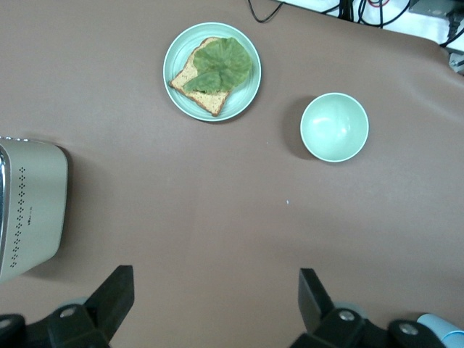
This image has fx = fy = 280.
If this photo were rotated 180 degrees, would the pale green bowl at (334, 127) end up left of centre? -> yes
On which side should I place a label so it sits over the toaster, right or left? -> left
